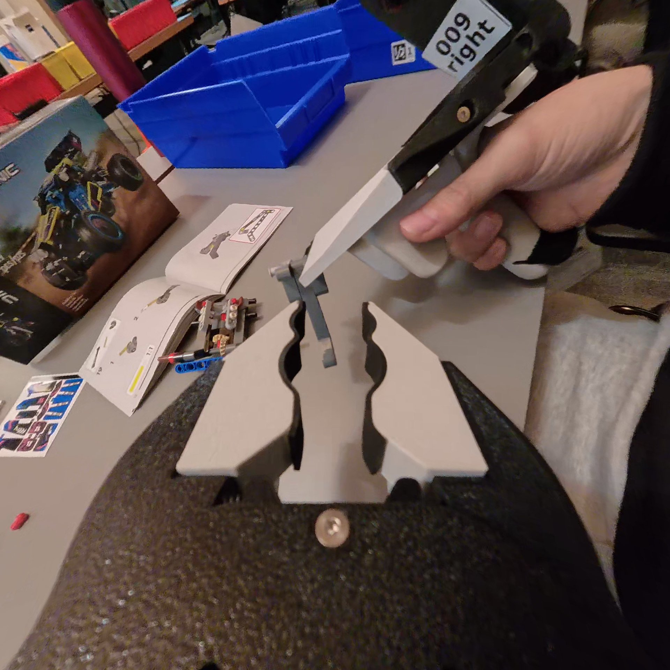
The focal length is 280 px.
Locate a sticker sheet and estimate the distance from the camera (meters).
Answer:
(36,413), 0.268 meters

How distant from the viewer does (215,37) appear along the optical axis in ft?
12.23

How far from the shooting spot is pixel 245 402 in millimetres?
80

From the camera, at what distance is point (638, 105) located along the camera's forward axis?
0.13 m

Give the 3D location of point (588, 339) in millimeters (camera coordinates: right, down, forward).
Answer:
(202, 3, 224)

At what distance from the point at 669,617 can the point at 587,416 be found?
111mm

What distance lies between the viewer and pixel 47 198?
0.929 ft

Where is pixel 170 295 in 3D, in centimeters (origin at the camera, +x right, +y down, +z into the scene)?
(-16.1, -3.9, 27.5)

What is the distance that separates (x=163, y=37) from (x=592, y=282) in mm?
2328

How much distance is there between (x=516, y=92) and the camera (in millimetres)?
129

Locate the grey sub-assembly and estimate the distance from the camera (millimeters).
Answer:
(317, 326), 170 millimeters

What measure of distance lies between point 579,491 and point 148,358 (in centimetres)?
33.9

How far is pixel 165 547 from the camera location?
0.156 ft

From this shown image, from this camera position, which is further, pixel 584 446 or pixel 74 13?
pixel 74 13

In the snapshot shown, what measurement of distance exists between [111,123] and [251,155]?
9.473 ft

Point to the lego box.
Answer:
(65, 203)

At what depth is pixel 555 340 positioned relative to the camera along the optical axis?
0.23 m

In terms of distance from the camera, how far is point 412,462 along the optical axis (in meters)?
0.07

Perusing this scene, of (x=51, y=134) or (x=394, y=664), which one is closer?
(x=394, y=664)

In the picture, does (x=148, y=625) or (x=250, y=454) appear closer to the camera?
(x=148, y=625)

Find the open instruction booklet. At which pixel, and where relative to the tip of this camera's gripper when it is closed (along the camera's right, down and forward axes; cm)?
(174, 315), offset (-14.5, -0.3, 10.1)

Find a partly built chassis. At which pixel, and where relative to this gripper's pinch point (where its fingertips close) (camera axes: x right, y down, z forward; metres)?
(224, 322), offset (-0.095, 0.004, 0.091)
